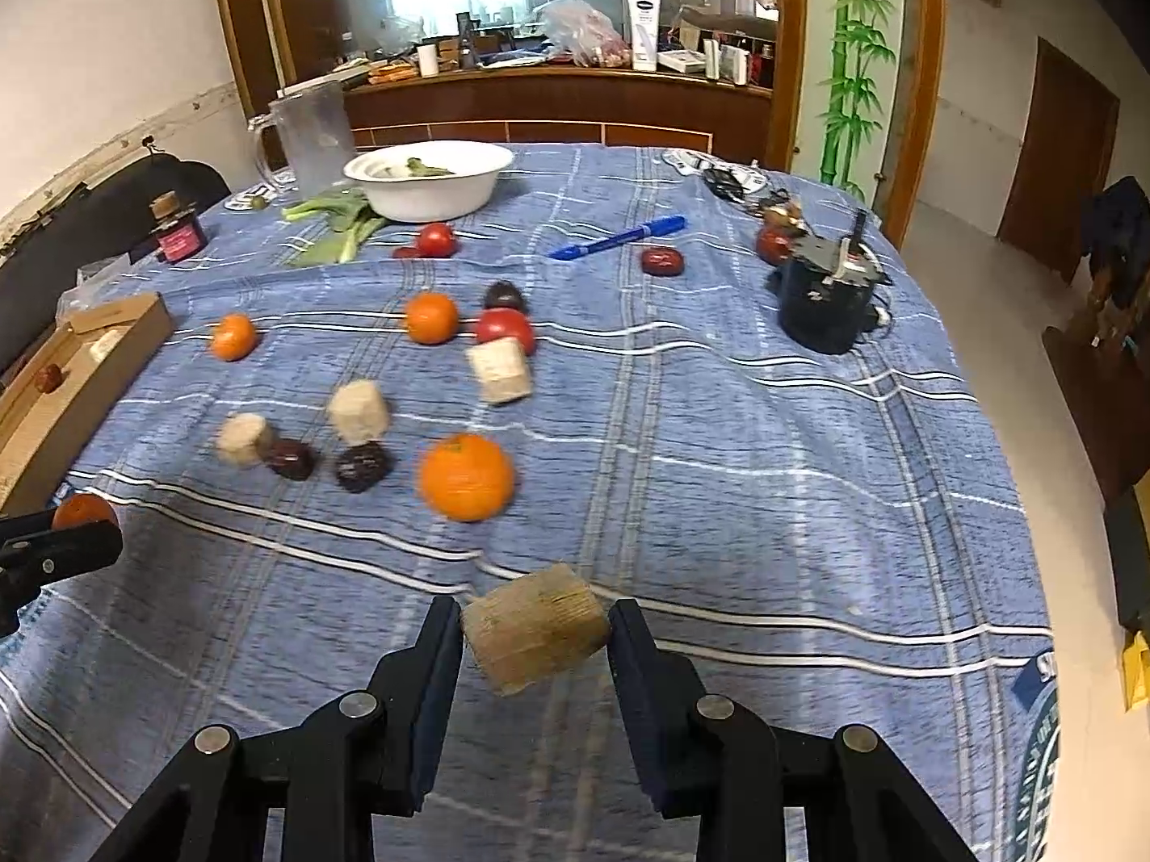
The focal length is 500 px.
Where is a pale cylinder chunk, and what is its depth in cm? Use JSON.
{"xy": [535, 625], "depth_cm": 11.0}
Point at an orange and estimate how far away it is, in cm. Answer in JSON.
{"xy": [467, 476], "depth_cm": 18.3}
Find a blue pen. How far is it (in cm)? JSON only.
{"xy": [665, 225], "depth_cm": 35.2}
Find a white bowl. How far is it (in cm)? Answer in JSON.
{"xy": [418, 199], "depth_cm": 35.5}
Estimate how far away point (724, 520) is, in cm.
19.0
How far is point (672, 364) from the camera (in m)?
0.246
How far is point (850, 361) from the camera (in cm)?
24.3
